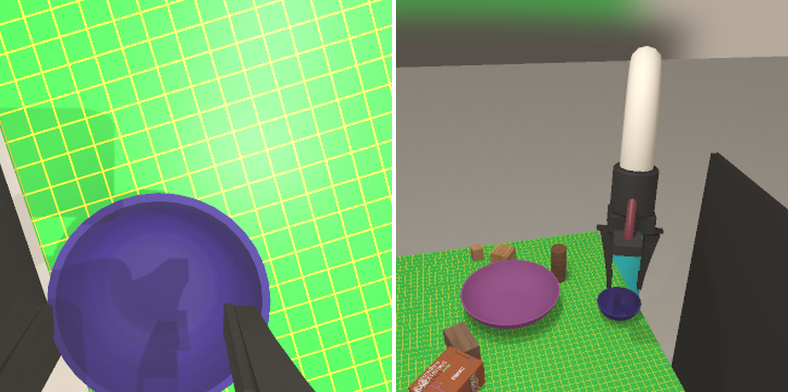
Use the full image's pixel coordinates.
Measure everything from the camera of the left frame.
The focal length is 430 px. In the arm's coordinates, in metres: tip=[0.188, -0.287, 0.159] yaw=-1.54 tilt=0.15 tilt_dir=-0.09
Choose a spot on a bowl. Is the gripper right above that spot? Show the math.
Bowl: at (152, 294)
Where the gripper would land: (148, 262)
Gap right in the picture ~ 0.002 m
Gap up in the picture ~ -0.014 m
Picture right, in the arm's axes = (cos(yaw), sin(yaw)) = (cos(-1.54), sin(-1.54)) = (0.031, -1.000)
Picture up, in the arm's axes = (-sin(yaw), cos(yaw)) = (1.000, 0.031)
Move = gap right * picture right + gap up * picture up = 0.002 * (0.031, -1.000) + (-0.014) * (1.000, 0.031) = (-0.014, -0.002) m
New position = tip + move = (0.188, -0.287) + (-0.014, -0.002) = (0.174, -0.289) m
Length of the move = sqrt((-0.014)**2 + (-0.002)**2) = 0.014 m
Lined up (within 0.02 m)? 0.014 < 0.02, so yes
